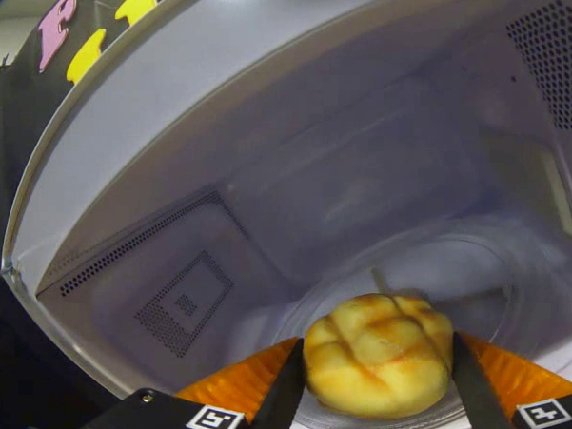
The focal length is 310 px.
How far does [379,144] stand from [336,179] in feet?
0.179

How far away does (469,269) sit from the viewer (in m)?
0.189

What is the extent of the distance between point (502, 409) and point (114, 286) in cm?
19.8

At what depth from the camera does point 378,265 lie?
0.863 feet

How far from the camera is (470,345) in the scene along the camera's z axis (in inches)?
3.92

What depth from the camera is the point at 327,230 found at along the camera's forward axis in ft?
1.010

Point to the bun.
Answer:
(380, 354)

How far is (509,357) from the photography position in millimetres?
82

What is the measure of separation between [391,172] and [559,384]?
0.242m

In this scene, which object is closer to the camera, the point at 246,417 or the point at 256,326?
the point at 246,417

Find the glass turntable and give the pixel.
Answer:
(522, 289)

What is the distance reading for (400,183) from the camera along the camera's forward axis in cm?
27.2

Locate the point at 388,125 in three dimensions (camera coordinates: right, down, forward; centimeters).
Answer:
(8.6, -9.1, 25.3)

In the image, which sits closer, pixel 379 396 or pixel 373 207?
pixel 379 396

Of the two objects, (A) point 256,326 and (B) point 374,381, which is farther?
(A) point 256,326

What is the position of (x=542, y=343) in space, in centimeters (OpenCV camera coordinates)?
(12.3, 7.9, 10.5)

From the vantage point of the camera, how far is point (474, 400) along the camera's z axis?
0.245 ft

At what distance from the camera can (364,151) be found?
0.881 ft

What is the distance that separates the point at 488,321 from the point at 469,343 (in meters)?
0.061
